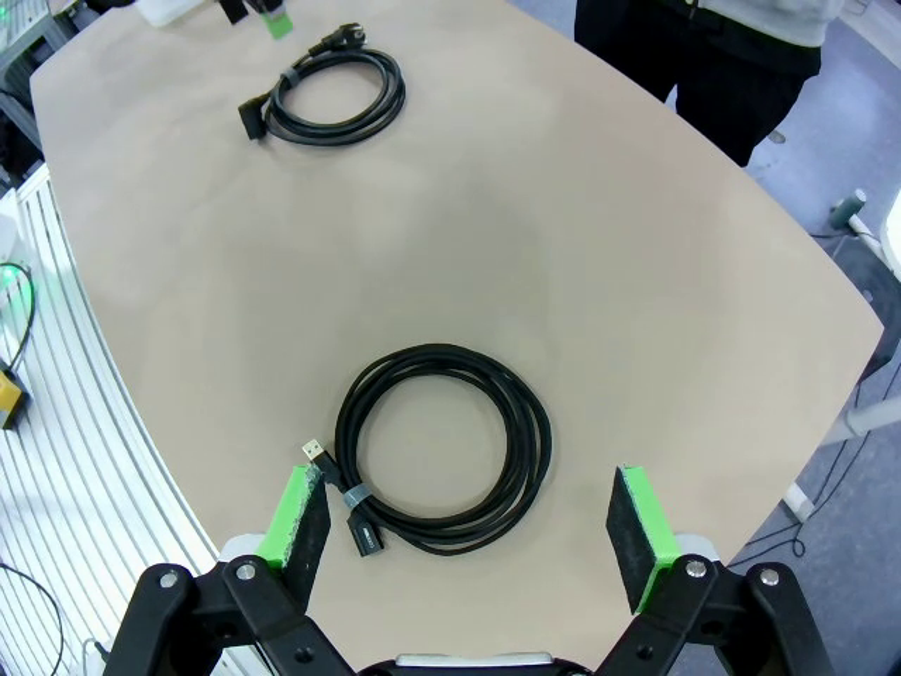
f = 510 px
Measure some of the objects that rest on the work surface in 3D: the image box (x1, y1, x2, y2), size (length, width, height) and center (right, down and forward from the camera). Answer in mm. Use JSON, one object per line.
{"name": "coiled black power cable", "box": [239, 24, 405, 146], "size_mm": [163, 161, 29], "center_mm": [-124, -270, 488]}

